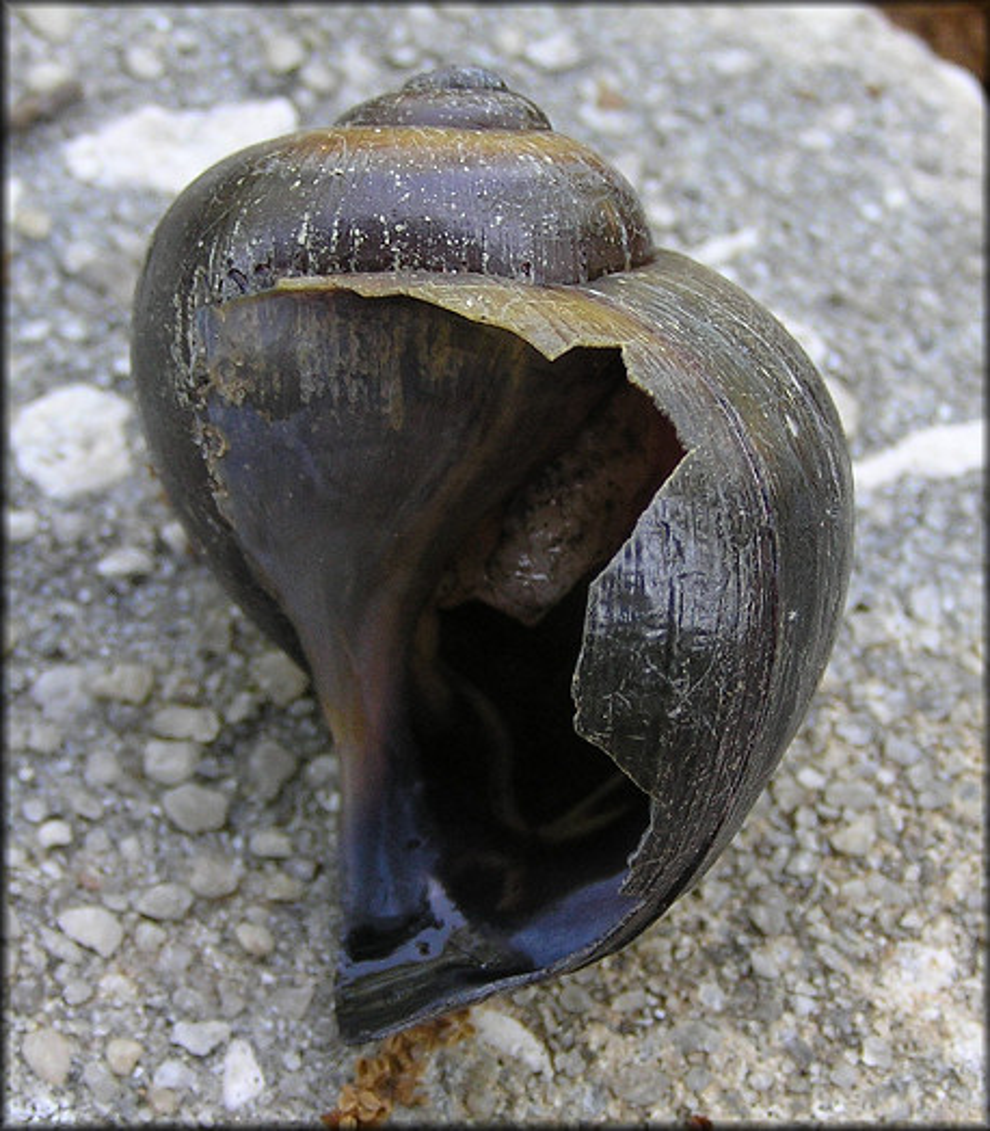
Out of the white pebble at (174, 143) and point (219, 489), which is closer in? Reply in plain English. Comparing the white pebble at (174, 143) and point (219, 489), the smaller distance from the camera belongs to point (219, 489).
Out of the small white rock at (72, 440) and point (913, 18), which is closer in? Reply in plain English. Comparing the small white rock at (72, 440) and point (913, 18), the smaller distance from the camera belongs to the small white rock at (72, 440).
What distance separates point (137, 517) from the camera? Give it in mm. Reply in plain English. The z-distance from the camera to point (137, 517) is 131 mm.
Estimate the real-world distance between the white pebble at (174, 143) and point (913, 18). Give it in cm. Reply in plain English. The distance of the white pebble at (174, 143) from point (913, 18) is about 6.1 cm.
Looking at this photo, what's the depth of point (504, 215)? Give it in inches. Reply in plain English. Seen from the camera, point (504, 215) lies at a depth of 4.2 in.
